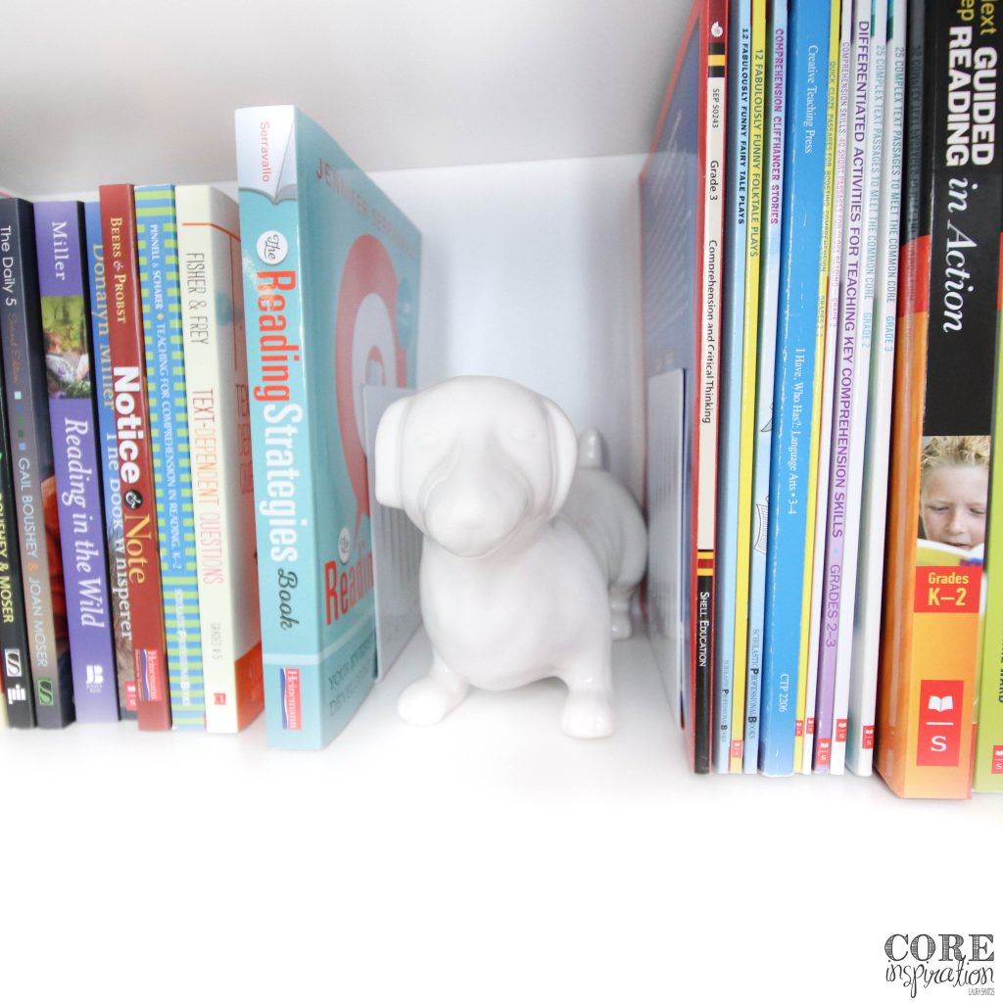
[INFO] the red book spine located at (136, 457) max extent: 231 millimeters
[INFO] the purple book spine located at (75, 454) camera range: 433 millimeters
[INFO] longest extent of the green striped book spine located at (171, 450): 228 millimeters
[INFO] the purple book spine located at (75, 454) length: 221 millimeters
